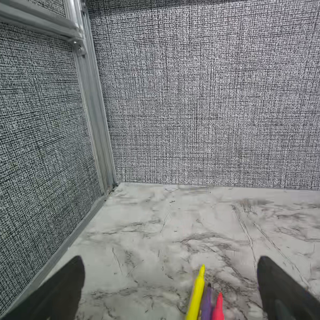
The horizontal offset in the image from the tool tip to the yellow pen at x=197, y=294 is 3.9 cm to the right.
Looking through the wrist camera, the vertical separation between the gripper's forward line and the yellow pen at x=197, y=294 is 17.7 cm down.
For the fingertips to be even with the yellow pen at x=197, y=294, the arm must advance 8.2 cm.
